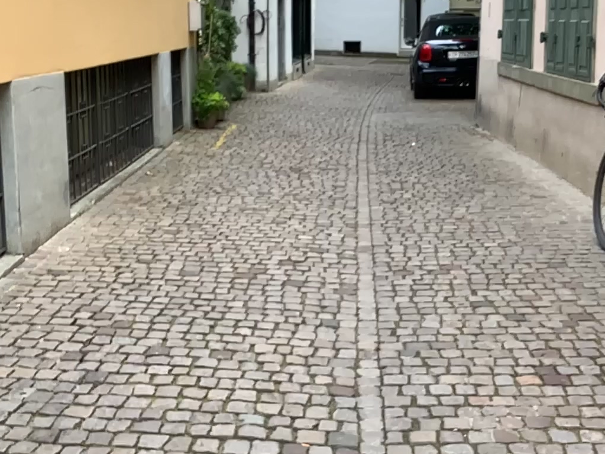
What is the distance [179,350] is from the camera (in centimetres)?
414

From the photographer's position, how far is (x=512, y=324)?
14.7 feet

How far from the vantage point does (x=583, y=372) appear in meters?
3.88

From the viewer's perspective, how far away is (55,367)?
3898mm

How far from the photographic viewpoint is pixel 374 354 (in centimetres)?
413

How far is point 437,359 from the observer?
4.07 metres

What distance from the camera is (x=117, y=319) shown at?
451cm

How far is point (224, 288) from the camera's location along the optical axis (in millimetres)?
5018

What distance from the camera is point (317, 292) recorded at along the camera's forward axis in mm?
4978
